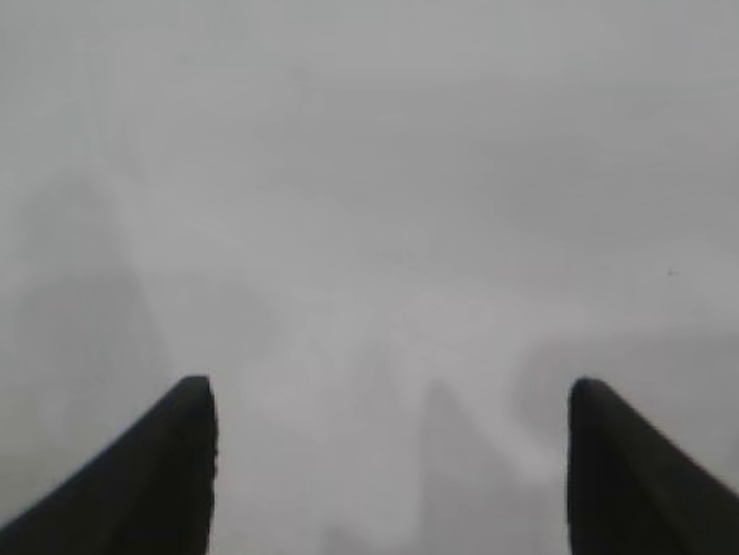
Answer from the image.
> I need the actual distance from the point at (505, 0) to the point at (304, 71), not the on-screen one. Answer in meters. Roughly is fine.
About 0.08 meters.
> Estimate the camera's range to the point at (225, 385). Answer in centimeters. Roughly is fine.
About 29 centimeters.
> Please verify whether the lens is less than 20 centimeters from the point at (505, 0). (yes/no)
No.
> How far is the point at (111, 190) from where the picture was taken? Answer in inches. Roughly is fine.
About 13 inches.
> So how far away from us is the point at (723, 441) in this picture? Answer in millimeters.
About 237 millimeters.
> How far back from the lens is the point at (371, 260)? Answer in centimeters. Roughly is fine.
About 29 centimeters.
